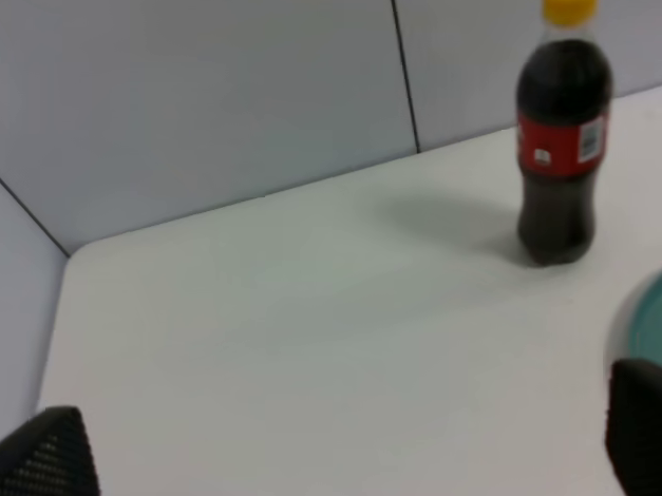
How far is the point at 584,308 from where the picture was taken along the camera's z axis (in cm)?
51.5

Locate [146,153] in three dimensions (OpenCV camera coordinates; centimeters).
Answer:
(-18.4, -9.4, 64.3)

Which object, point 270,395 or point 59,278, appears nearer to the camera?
point 270,395

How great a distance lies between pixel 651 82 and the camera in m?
0.630

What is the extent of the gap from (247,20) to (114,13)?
110 mm

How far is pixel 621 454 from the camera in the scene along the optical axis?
0.364 feet

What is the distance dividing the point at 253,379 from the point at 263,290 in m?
0.095

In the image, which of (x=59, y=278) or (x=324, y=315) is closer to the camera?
(x=324, y=315)

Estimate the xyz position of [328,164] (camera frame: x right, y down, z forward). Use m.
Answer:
(-0.002, -0.089, 0.681)

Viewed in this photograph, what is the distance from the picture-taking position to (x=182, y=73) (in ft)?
1.920

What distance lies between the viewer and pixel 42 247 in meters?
0.693

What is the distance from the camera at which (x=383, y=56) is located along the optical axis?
1.966 ft

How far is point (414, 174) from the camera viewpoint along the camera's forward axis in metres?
0.662

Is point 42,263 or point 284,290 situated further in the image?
point 42,263

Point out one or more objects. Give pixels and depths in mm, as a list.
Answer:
- cola bottle (561, 152): 444 mm
- green plate (646, 323): 485 mm

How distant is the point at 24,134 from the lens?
2.007 ft

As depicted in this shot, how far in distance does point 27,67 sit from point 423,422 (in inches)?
17.60

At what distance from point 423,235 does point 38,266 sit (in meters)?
0.403
